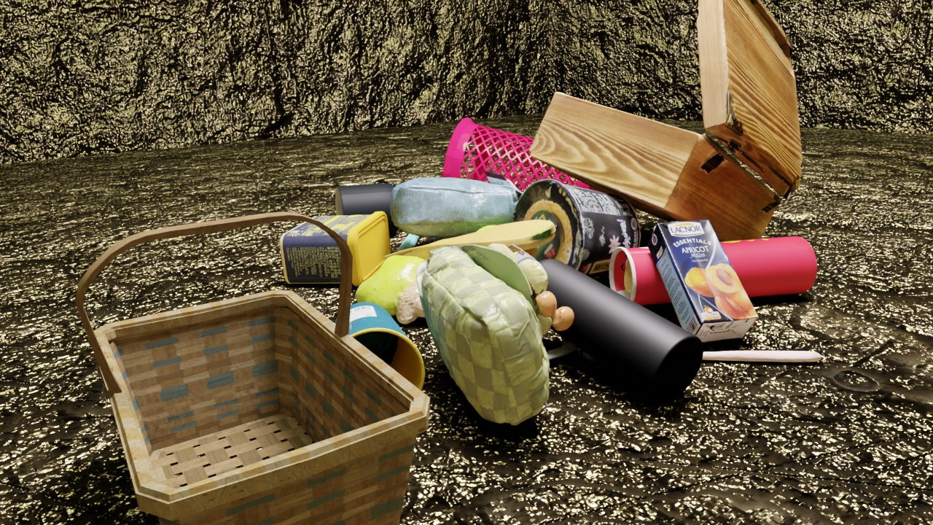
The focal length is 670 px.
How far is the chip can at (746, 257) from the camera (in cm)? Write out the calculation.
Edge pixels: (609, 276), (817, 265)
Real size across the line of sight ≈ 23.9 cm
Size in pixels = √((817 - 609)² + (276 - 265)²) = 208 px
Distance from the camera = focal length · real size / size in pixels = 670 · 23.9 / 208 = 77.0 cm
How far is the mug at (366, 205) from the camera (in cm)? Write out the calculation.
Edge pixels: (336, 210), (390, 210)
Real size across the line of sight ≈ 9.1 cm
Size in pixels = 390 - 336 = 54 px
Distance from the camera = focal length · real size / size in pixels = 670 · 9.1 / 54 = 112.9 cm
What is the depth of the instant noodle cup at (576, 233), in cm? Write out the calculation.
Edge pixels: (515, 206), (638, 246)
Real size across the line of sight ≈ 15.8 cm
Size in pixels = √((638 - 515)² + (246 - 206)²) = 129 px
Distance from the camera = focal length · real size / size in pixels = 670 · 15.8 / 129 = 82.1 cm
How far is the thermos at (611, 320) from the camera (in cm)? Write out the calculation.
Edge pixels: (540, 262), (701, 352)
Real size across the line of sight ≈ 17.2 cm
Size in pixels = √((701 - 540)² + (352 - 262)²) = 184 px
Distance from the camera = focal length · real size / size in pixels = 670 · 17.2 / 184 = 62.6 cm
